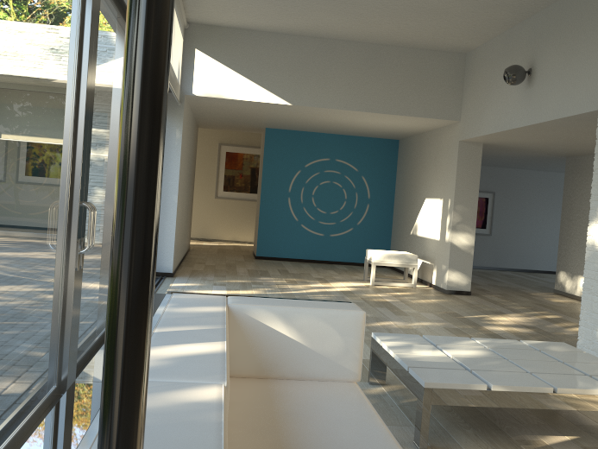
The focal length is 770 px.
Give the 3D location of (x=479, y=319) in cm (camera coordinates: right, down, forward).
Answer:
(180, 95, 756)

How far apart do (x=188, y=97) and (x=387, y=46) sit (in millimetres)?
2536

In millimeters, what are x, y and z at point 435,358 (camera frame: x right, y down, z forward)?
(697, 686, 3875)

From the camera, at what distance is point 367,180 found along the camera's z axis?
12981 mm

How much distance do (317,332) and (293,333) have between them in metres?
0.09

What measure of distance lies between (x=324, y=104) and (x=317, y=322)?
674 cm

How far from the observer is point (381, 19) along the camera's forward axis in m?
8.19

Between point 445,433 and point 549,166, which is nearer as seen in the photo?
point 445,433

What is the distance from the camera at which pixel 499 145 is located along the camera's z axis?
9.78 meters

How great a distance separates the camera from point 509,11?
7.41 metres

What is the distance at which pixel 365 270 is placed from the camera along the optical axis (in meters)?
10.6

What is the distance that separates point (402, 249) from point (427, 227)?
1.46 metres

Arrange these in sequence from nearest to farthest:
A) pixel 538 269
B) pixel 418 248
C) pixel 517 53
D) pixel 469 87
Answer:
pixel 517 53, pixel 469 87, pixel 418 248, pixel 538 269

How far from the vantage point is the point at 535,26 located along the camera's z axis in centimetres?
737

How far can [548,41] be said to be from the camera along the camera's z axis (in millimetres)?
7036

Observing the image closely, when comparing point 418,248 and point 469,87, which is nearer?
point 469,87

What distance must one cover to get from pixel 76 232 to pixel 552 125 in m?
5.17

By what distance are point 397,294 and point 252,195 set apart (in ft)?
25.9

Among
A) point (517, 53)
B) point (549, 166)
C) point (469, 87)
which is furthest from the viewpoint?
point (549, 166)

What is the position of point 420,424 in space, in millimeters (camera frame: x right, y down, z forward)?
(537, 882, 3348)

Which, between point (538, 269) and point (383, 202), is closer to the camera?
point (383, 202)

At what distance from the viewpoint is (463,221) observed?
964 centimetres

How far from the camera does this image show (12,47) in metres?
2.42
